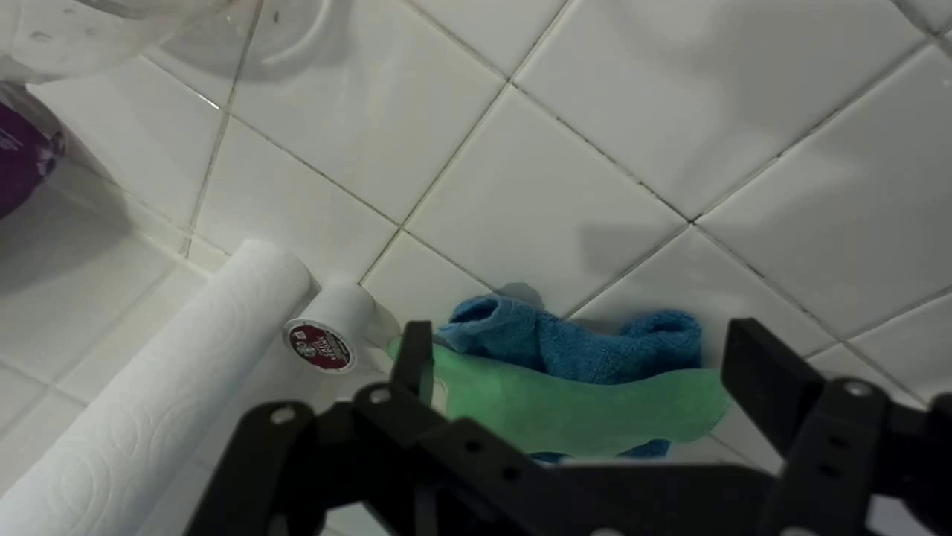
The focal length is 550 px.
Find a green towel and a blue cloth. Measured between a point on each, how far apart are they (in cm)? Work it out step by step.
Green towel: at (550, 414), depth ~ 29.8 cm
Blue cloth: at (514, 333), depth ~ 31.7 cm
Gap across the image ~ 4.6 cm
Depth gap = 31.7 - 29.8 = 1.9 cm
Straight-line distance = sqrt(gap across the image**2 + depth gap**2) = sqrt(4.6**2 + 1.9**2) = 5.0 cm
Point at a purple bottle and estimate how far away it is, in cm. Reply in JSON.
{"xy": [31, 131], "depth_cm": 31.8}
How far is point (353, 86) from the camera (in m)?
0.27
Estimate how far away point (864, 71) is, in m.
0.20
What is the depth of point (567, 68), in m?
0.23
